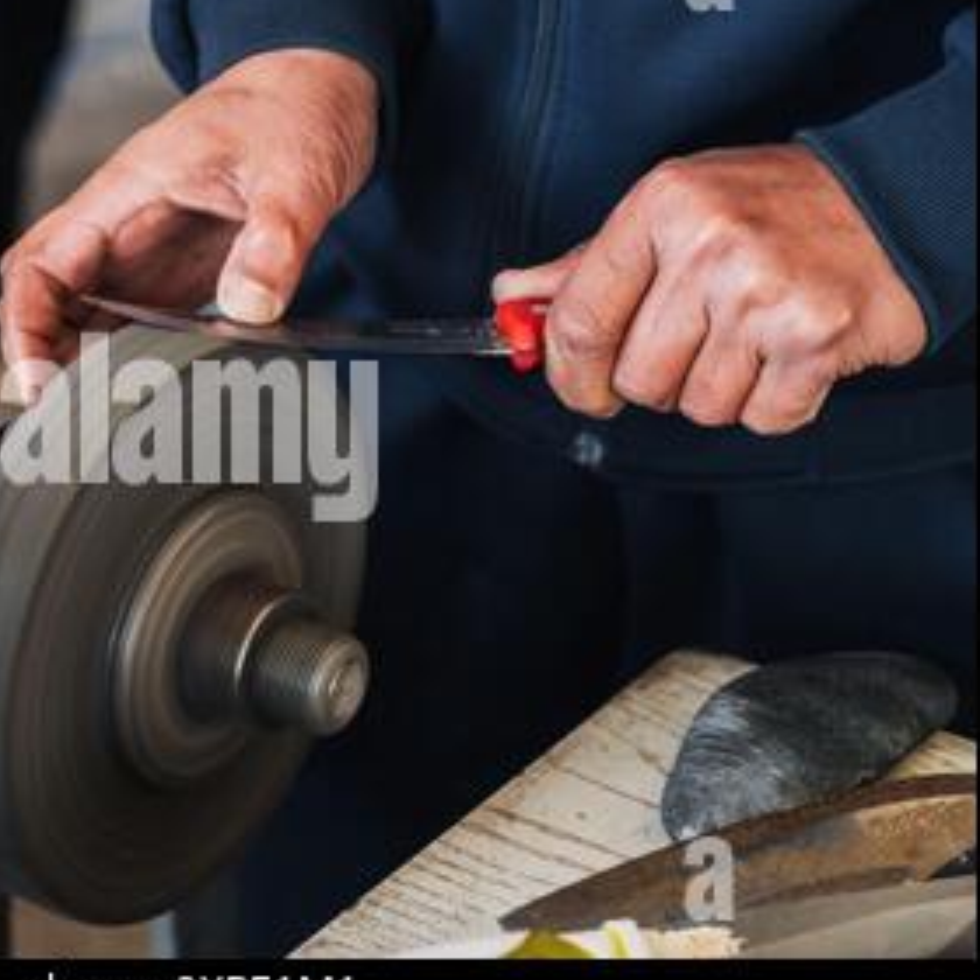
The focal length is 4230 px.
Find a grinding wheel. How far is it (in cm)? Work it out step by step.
Location: (110, 666)
Endpoints: (33, 897), (243, 351)
Size in pixels = sqrt((243 - 33)**2 + (897 - 351)**2) = 585 px
Real size ~ 17.7 cm
Depth = focal length * real size / size in pixels = 4230 * 17.7 / 585 = 128.0 cm
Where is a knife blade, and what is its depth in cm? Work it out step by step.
Location: (365, 334)
Endpoints: (82, 299), (540, 341)
Size in pixels = sqrt((540 - 82)**2 + (341 - 299)**2) = 460 px
Real size ~ 14.7 cm
Depth = focal length * real size / size in pixels = 4230 * 14.7 / 460 = 135.2 cm
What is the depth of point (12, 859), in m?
1.272
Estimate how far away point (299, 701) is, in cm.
127.9
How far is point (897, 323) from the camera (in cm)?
136.4
